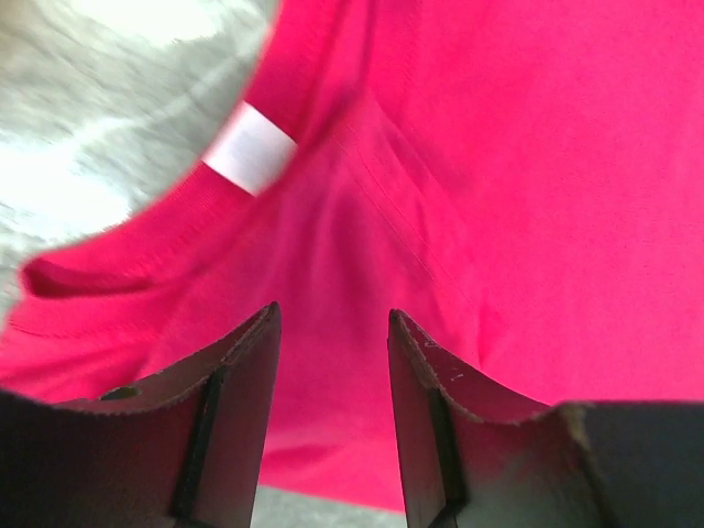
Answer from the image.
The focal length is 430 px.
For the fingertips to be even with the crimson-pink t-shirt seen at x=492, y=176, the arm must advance 8 centimeters.
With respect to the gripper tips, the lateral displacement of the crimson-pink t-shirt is 7 centimeters to the right.
